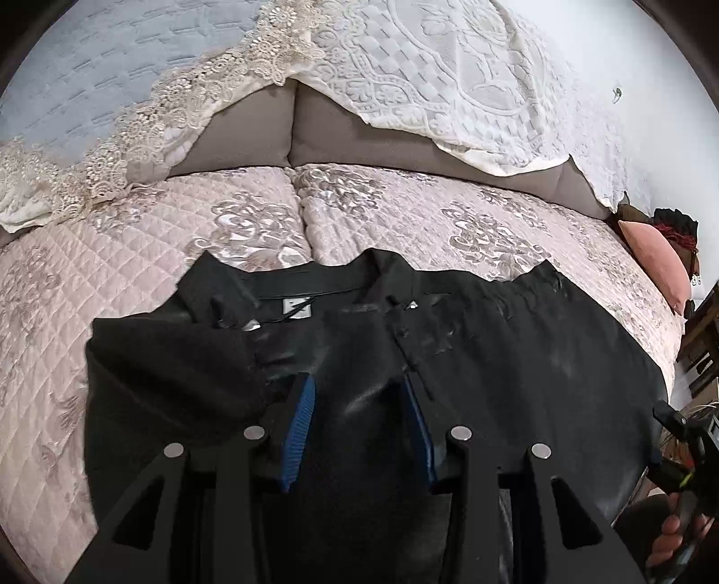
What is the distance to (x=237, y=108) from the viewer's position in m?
0.29

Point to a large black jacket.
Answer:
[494,359]

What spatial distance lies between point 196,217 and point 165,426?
0.25 metres

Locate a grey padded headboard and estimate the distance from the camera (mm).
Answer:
(252, 134), 341 mm

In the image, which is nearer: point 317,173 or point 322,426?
point 322,426

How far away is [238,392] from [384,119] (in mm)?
432

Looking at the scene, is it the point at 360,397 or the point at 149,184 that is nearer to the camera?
the point at 360,397

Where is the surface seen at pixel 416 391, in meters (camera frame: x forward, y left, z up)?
(0.099, -0.023, -0.032)

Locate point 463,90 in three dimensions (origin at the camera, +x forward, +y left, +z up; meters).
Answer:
(0.358, -0.199, 0.398)

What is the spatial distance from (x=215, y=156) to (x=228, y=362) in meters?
0.37

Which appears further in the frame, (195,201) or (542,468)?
(195,201)

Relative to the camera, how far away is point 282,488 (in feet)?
0.20

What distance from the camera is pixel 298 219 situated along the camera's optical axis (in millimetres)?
318

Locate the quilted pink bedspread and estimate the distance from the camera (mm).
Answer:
(134, 251), 211 mm

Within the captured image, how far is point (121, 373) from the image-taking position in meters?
0.10

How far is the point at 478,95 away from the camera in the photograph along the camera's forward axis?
371 mm

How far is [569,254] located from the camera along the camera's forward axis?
38.6 centimetres

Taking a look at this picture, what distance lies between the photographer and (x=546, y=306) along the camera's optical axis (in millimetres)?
201

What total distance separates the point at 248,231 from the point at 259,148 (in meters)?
0.20

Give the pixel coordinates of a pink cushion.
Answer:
(656,256)

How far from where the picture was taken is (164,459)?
56mm
